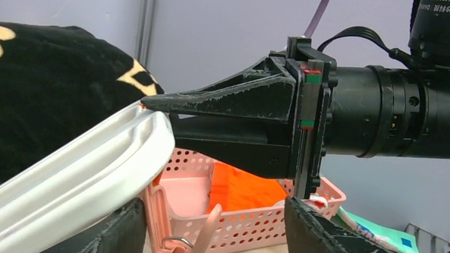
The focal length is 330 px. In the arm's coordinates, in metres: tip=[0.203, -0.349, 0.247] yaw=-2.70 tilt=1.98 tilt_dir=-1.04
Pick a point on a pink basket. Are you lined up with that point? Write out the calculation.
Pink basket: at (250, 229)
Spot straight below the gripper: below the picture
Gap right in the picture ≈ 0.087 m
Gap up in the picture ≈ 0.236 m
Picture right, in the arm's axes = (cos(yaw), sin(yaw)) = (cos(-2.70), sin(-2.70)) = (-0.904, -0.427)
Picture up, in the arm's axes = (-sin(yaw), cos(yaw)) = (0.427, -0.904)
Move = gap right × picture right + gap up × picture up = 0.087 × (-0.904, -0.427) + 0.236 × (0.427, -0.904) = (0.022, -0.250) m
New position = tip + move = (0.203, -0.349) + (0.022, -0.250) = (0.225, -0.599) m
Length of the move = √(0.022² + (-0.250)²) = 0.251 m
Lined up (within 0.02 m)? 0.251 ≥ 0.02, so no
